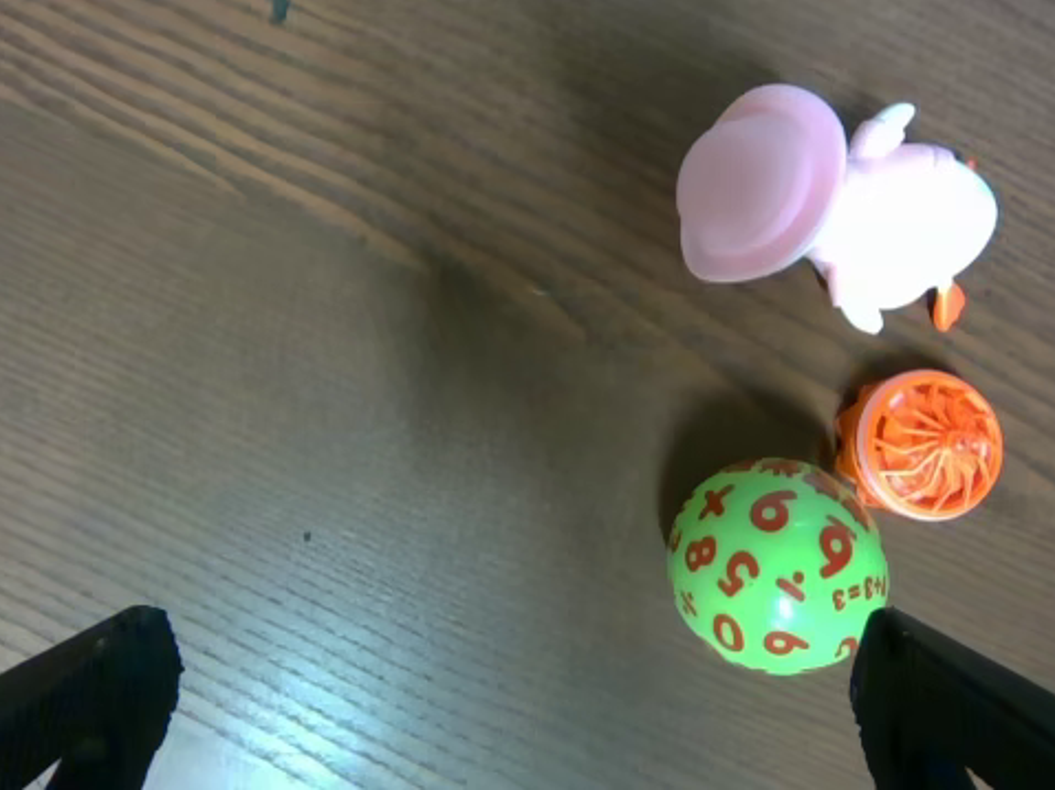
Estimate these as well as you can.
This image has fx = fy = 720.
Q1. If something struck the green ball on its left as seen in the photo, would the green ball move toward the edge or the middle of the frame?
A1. The edge.

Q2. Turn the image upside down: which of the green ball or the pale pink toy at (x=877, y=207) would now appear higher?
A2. The green ball.

